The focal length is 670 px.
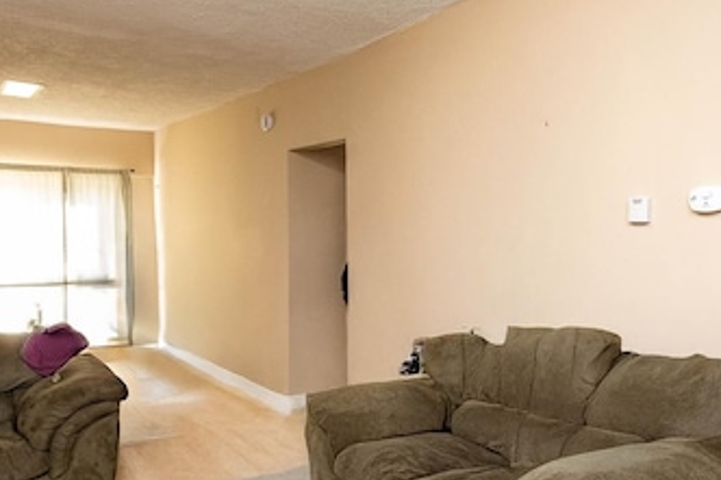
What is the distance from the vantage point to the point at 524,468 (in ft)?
8.47

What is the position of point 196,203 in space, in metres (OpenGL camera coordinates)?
(-1.63, 0.37, -7.06)

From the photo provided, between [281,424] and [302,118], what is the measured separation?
226 centimetres

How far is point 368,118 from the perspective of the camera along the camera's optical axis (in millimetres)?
4377

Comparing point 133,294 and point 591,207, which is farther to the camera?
point 133,294

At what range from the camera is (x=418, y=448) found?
2.78 m

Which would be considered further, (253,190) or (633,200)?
(253,190)

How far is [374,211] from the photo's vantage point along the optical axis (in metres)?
4.37

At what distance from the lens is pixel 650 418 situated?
221 centimetres

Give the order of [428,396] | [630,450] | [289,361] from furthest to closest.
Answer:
[289,361]
[428,396]
[630,450]

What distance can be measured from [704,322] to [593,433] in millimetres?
579

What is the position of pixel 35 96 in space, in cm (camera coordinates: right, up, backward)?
(-271, 121, -603)

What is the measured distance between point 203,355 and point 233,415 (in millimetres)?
1818

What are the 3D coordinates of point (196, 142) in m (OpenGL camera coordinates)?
(-1.61, 0.97, -6.97)

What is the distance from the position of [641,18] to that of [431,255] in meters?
1.74

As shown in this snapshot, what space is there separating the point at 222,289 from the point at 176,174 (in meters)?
1.66

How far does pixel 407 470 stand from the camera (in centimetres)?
261

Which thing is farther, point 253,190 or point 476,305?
point 253,190

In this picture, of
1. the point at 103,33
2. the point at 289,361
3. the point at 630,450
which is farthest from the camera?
the point at 289,361

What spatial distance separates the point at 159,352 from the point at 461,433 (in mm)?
5625

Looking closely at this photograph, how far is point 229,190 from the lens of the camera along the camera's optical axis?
632 cm

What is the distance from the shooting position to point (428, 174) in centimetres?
383

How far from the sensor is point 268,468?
13.4 ft
